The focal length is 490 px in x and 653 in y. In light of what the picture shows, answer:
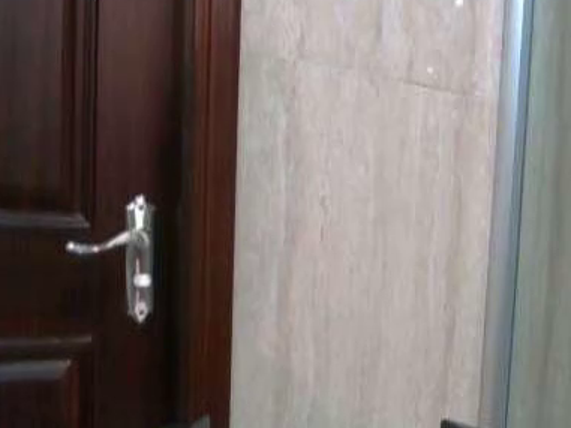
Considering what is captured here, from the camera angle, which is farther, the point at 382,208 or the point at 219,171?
the point at 382,208

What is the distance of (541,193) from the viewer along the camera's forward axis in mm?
798

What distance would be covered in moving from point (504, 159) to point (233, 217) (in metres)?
0.49

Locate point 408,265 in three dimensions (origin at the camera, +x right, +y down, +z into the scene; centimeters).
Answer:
(20.2, 6.5, 79.1)

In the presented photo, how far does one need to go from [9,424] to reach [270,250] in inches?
16.09

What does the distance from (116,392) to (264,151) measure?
34.7 centimetres

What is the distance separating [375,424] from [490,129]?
0.43m

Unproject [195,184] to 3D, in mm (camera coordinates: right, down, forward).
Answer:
(-119, -28, 654)

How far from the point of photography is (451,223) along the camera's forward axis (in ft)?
2.70

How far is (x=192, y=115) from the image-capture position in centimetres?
66.5

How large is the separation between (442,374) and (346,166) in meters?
0.33

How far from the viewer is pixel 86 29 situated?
2.321 feet

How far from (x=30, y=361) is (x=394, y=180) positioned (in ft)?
1.90

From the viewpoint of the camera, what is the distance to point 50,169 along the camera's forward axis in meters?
0.69

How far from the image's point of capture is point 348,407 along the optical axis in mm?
752

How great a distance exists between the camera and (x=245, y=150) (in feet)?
2.28

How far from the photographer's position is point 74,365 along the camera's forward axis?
0.70m

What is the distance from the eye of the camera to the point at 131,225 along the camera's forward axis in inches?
28.30

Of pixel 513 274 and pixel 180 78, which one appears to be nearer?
pixel 180 78

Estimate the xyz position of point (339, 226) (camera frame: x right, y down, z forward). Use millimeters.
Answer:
(83, 16, 745)

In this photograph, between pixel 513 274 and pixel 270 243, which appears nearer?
pixel 270 243
